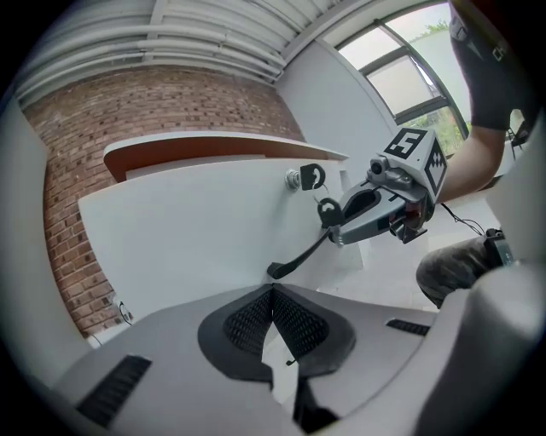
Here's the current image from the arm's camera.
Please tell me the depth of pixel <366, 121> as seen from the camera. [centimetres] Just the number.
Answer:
116.3
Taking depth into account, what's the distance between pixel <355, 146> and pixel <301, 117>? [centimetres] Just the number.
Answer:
93.5
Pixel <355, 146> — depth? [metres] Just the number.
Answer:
1.375
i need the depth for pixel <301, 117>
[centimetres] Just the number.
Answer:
168.6
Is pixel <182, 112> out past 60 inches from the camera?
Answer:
No.
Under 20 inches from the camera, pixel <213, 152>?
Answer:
Yes.
